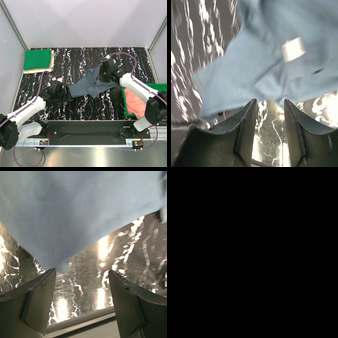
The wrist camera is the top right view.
How far would the fingers have to move in a straight line to touch the cloth at (x=273, y=66) (cm)? A rough figure will do.
Distance is 14 cm.
How far ahead along the tool axis is the white label at (x=293, y=48) from the TCP (cm)? A rough figure will do.
The white label at (x=293, y=48) is 13 cm ahead.
The white label at (x=293, y=48) — left of the gripper or not?
No
